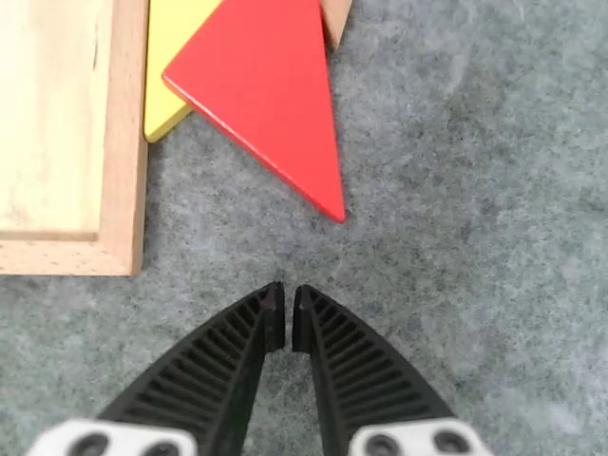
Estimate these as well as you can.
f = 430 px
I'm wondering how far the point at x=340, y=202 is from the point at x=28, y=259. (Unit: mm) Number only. 90
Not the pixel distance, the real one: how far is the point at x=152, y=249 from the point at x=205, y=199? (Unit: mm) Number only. 22
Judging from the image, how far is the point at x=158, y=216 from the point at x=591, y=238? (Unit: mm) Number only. 144
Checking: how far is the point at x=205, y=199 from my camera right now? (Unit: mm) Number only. 135
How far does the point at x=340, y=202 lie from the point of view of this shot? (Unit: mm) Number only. 131
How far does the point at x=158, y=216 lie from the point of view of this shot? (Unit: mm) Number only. 133
